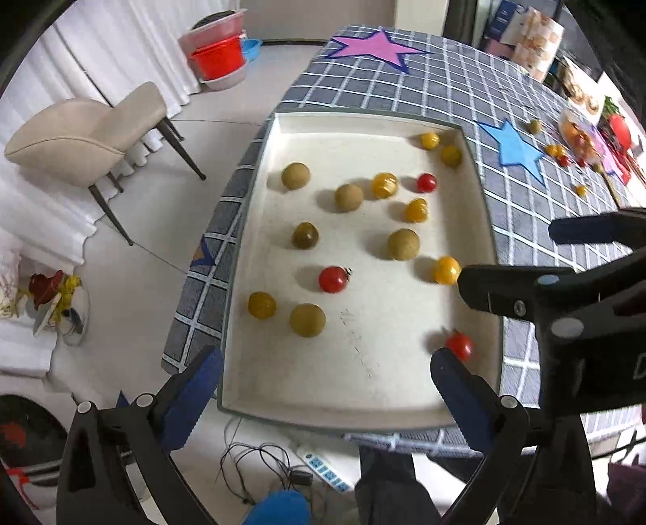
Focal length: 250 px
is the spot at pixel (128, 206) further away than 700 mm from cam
yes
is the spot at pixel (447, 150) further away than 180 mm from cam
yes
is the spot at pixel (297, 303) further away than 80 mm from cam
yes
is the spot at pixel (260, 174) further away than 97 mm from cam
yes
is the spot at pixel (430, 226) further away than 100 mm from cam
yes
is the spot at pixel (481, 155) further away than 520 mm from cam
no
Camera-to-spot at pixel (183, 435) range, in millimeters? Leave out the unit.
67
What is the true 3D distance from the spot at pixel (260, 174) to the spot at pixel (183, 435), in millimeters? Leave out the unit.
211
